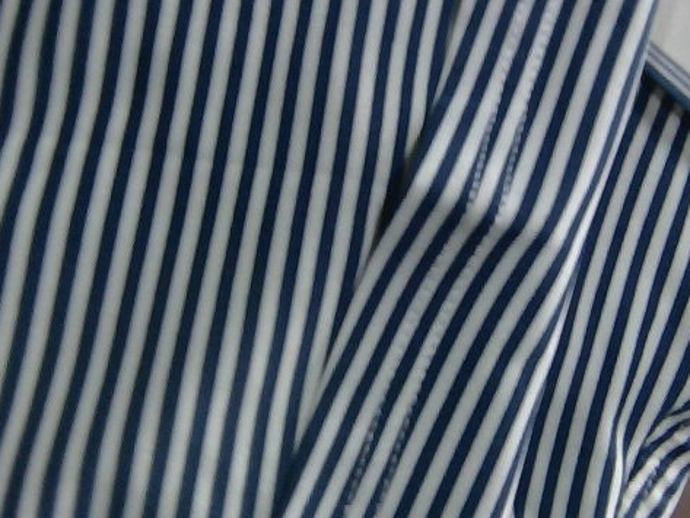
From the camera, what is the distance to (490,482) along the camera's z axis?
0.465 ft

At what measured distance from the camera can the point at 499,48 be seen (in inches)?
5.66

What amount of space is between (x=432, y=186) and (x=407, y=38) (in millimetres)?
32

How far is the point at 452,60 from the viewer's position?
0.475 feet

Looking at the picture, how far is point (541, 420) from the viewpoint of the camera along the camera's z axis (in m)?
0.153

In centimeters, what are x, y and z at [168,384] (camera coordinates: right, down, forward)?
(-3.6, 2.5, 13.8)

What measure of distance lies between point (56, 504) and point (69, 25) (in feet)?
0.310

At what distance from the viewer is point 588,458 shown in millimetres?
153

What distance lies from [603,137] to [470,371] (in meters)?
0.058

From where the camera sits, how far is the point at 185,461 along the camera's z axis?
0.139 m

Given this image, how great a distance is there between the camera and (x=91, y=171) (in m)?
0.136

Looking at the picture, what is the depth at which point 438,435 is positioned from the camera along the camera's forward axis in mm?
142

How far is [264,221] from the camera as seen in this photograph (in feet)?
0.458

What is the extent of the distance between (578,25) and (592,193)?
0.119 ft

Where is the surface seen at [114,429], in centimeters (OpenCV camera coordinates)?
(-4.6, 3.4, 13.7)

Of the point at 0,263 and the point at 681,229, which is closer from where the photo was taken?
the point at 0,263

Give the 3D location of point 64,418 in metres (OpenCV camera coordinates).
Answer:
(-0.056, 0.032, 0.137)

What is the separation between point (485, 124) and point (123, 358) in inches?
3.50
